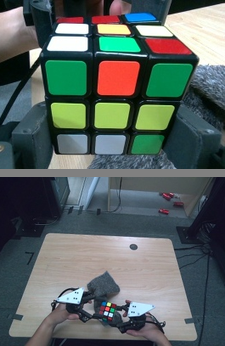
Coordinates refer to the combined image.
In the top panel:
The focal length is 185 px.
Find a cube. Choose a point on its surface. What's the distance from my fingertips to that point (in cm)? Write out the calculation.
Where the fingertips would meet: pixel (106, 112), depth ≈ 11.2 cm
Cube: pixel (112, 81), depth ≈ 7.0 cm
Ahead = object depth − fingertip depth = 7.0 − 11.2 = -4.2 cm
Right of the fingertips ≈ -0.1 cm
Down from the fingertips ≈ -1.4 cm
Straight-line distance = √(ahead² + right² + down²) = √((-4.2)² + (-0.1)² + (-1.4)²) = 4.4 cm
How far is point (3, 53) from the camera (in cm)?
27.6
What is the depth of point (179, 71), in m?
0.069
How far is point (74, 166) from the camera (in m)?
0.194
